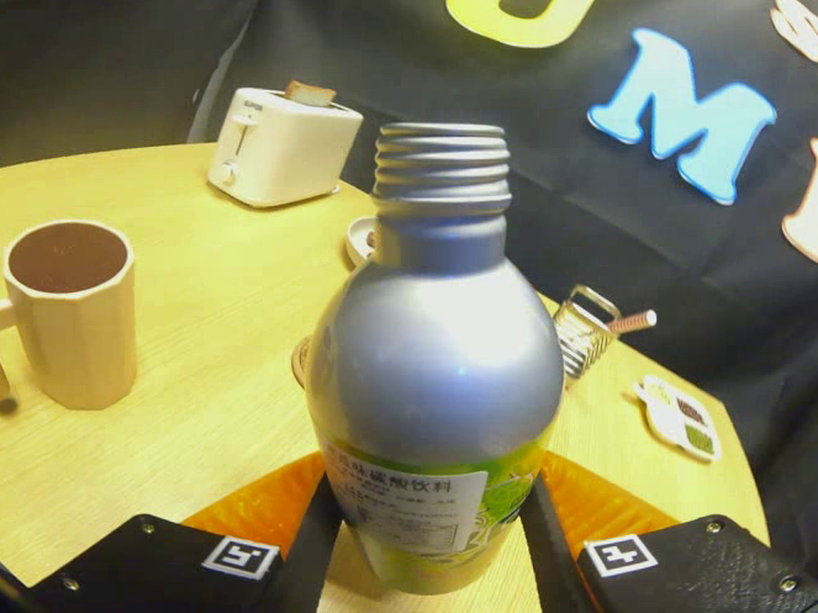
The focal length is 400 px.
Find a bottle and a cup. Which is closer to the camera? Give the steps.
Bottle: pixel (434, 360), depth ~ 7.5 cm
Cup: pixel (89, 302), depth ~ 16.2 cm
Depths: 7.5 < 16.2
Closer to the camera: bottle
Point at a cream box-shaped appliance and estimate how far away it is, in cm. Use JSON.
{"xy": [286, 138], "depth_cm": 48.5}
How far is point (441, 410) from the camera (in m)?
0.074
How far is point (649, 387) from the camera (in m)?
0.492
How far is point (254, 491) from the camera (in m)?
0.103
